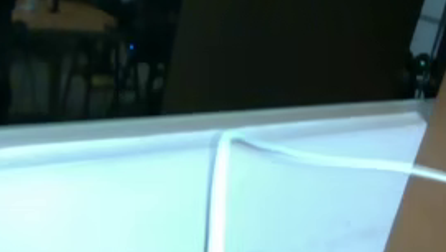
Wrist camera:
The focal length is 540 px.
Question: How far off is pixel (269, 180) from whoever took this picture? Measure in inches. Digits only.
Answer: 32.1

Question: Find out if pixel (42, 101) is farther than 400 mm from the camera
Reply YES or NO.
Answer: YES

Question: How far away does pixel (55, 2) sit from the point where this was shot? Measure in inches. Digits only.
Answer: 23.0

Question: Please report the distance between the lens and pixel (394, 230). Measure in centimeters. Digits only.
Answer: 110.8

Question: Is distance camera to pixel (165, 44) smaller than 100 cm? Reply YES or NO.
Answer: YES

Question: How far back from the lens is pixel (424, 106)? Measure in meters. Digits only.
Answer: 1.029

